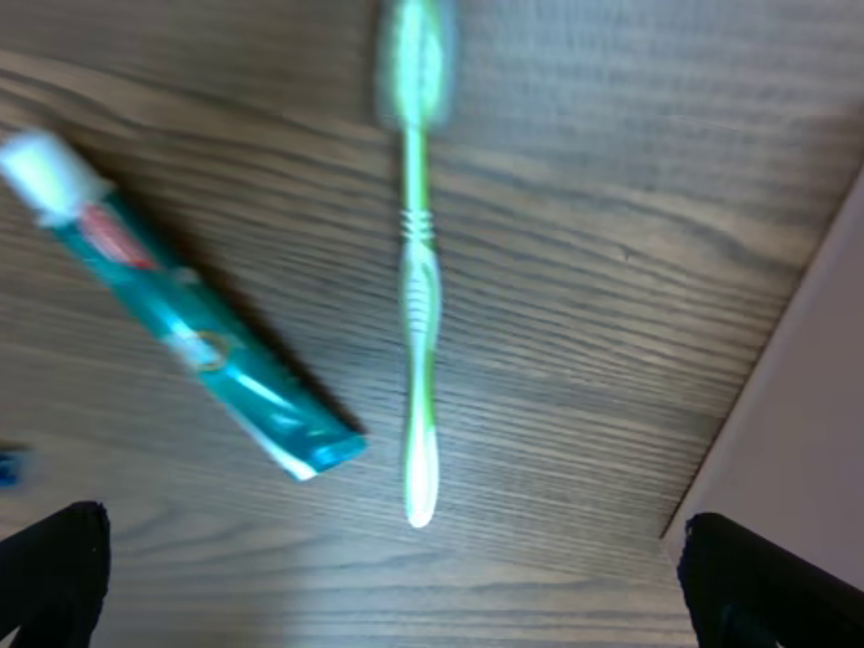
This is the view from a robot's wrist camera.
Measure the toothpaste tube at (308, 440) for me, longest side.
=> 0.145 m.
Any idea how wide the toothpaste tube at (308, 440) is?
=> 0.021 m.
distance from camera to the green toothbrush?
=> 0.146 m.
